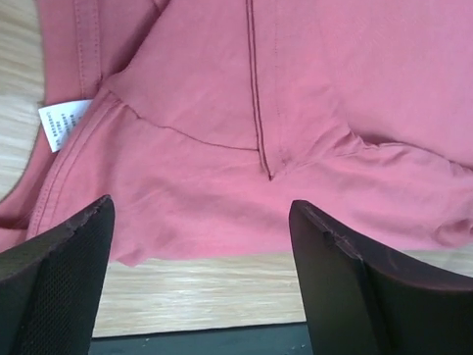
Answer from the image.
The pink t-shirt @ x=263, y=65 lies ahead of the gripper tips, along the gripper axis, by 5 inches.
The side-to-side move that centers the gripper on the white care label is 3 inches to the left.
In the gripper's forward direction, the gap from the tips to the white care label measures 3 inches.
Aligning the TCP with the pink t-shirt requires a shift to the right.
